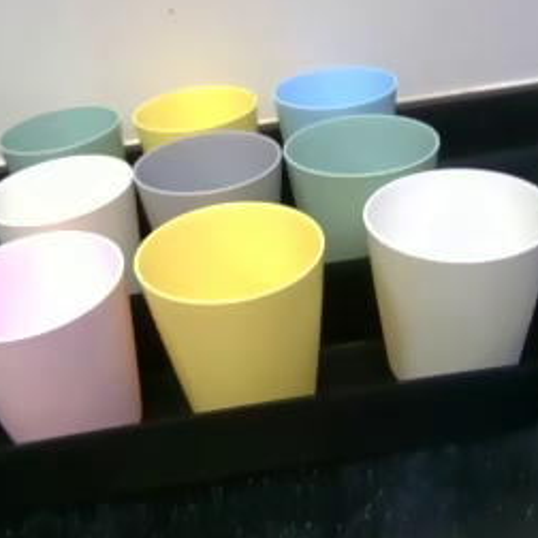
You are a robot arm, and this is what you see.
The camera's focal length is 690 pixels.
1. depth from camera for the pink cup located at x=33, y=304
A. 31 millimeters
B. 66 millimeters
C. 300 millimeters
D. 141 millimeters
C
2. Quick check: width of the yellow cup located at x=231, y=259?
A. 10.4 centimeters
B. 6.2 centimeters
B
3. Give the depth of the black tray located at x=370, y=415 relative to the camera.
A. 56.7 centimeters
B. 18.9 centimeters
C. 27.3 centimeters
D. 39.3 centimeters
C
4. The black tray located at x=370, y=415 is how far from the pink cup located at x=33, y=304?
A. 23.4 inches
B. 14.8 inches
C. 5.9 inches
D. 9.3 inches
C
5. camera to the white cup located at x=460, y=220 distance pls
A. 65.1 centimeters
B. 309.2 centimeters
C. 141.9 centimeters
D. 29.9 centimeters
D
